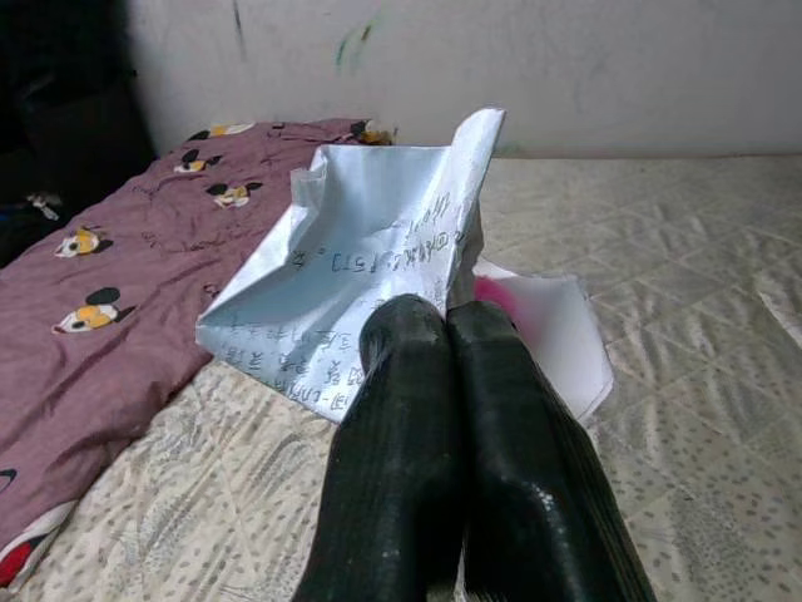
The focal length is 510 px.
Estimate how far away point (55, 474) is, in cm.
54.9
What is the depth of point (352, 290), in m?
0.146
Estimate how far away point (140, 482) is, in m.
0.566
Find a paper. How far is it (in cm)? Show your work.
Location: (377, 226)
Edges: (281, 392), (437, 148)
Size in the image = √((437 − 281)² + (392 − 148)²) = 290 px
True size ≈ 7.8 cm
Depth = focal length × true size / size in the image = 510 × 7.8 / 290 = 13.7 cm
